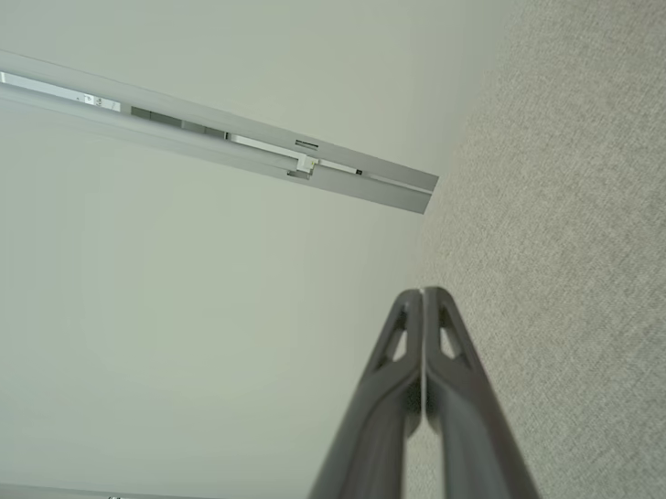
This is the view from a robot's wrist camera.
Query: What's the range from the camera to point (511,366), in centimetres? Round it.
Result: It's 23 centimetres away.
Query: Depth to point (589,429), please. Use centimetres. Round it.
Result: Looks like 17 centimetres.
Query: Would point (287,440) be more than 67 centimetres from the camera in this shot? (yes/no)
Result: yes
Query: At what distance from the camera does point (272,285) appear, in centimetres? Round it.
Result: Depth: 89 centimetres.
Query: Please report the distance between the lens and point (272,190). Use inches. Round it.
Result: Around 31 inches.
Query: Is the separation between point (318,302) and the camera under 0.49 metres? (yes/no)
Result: no
